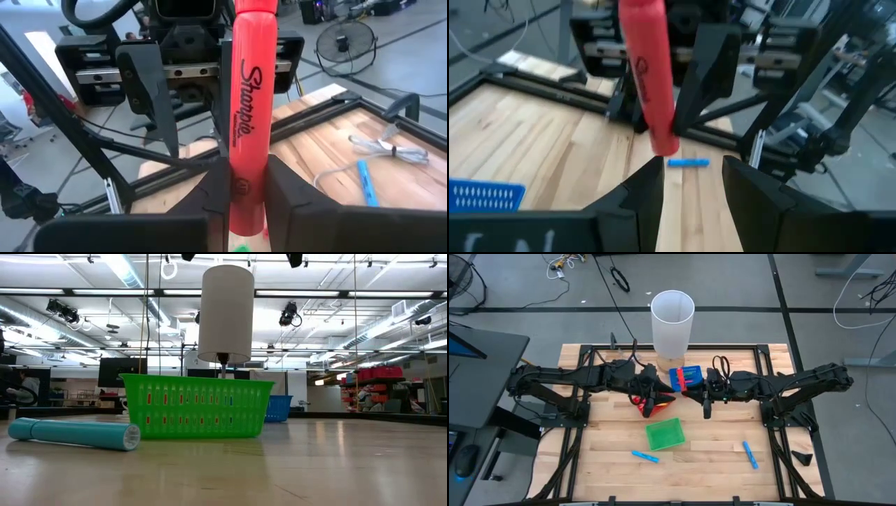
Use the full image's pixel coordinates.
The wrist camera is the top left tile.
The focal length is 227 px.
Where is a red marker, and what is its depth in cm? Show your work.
Position in the image: (249, 105)
Edges: (230, 117), (271, 118)
Apparent size = sqrt((271 - 230)^2 + (118 - 117)^2) = 41 px
Physical size: about 1.6 cm
Distance from the camera = focal length * physical size / apparent size = 227 * 1.6 / 41 = 8.9 cm
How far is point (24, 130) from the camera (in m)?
4.749
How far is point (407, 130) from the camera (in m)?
0.514
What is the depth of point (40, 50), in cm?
439.5
